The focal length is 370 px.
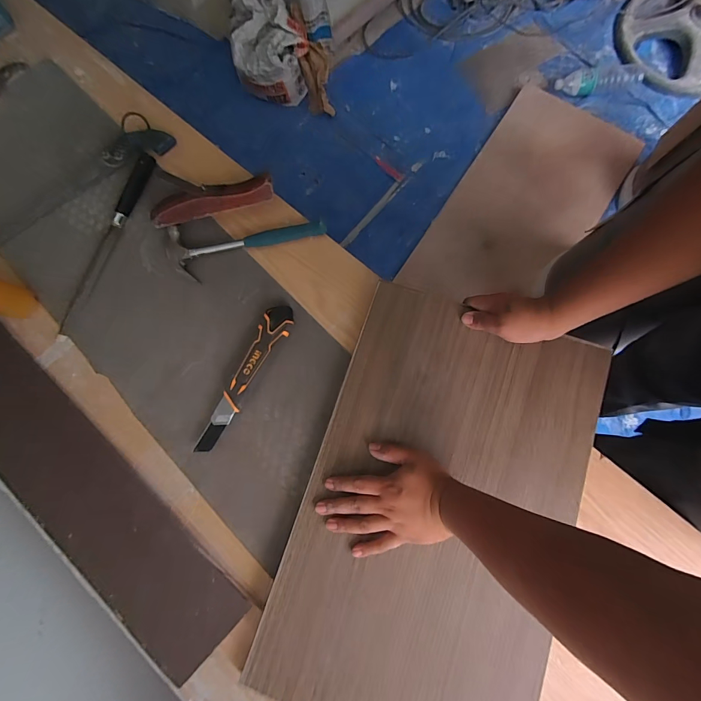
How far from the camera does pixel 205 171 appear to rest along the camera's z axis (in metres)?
0.62

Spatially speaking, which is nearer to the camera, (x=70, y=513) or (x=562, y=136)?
(x=70, y=513)

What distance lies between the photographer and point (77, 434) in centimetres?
53.6

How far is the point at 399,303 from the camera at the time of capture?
53.1cm

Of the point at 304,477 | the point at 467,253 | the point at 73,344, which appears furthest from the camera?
the point at 467,253

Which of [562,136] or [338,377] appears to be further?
[562,136]

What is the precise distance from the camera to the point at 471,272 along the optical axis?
120.6 cm

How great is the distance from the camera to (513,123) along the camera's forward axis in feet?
4.02

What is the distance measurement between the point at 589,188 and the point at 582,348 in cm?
99.9

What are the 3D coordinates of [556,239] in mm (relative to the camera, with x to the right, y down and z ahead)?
(679, -365, 1205)

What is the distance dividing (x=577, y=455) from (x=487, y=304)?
237 millimetres

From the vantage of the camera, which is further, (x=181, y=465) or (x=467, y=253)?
(x=467, y=253)

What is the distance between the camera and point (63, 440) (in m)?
0.53

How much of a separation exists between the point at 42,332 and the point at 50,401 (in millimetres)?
110

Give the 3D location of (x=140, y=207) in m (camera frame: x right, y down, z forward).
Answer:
(-0.346, -0.236, 0.602)

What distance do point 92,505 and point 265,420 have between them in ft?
0.88

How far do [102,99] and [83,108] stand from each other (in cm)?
3.8

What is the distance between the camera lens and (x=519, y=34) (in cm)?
133.8

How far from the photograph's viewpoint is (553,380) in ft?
1.69

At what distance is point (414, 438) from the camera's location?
49.4 cm

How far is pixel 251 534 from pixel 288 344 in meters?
0.27

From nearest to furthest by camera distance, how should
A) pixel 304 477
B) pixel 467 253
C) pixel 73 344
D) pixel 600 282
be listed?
pixel 600 282
pixel 304 477
pixel 73 344
pixel 467 253

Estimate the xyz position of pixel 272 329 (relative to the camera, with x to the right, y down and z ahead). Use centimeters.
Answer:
(-11.5, -3.1, 53.9)
